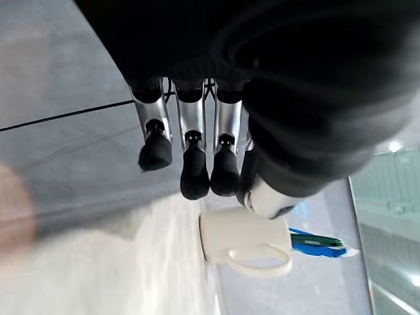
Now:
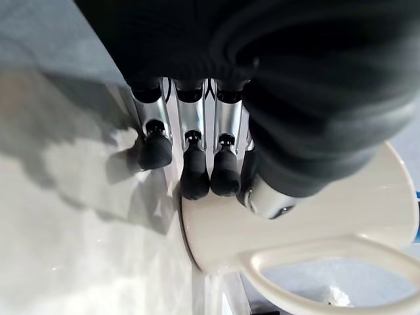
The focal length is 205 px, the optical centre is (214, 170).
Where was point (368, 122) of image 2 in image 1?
on the gripper
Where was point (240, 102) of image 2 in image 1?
on the gripper
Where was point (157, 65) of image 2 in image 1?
on the gripper
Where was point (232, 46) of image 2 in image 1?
on the gripper
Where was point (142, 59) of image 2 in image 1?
on the gripper
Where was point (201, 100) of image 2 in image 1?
on the gripper
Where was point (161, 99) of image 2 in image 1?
on the gripper
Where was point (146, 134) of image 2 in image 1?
on the gripper
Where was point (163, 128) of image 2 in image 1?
on the gripper
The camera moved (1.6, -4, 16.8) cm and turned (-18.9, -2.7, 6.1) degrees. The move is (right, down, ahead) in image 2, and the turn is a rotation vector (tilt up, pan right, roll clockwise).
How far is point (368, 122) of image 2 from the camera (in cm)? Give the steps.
In image 1: it moves with the camera, so can't triangulate
Depth by eye: about 5.0 cm
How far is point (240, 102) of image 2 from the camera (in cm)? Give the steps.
In image 1: it moves with the camera, so can't triangulate
Depth by eye: about 12.2 cm
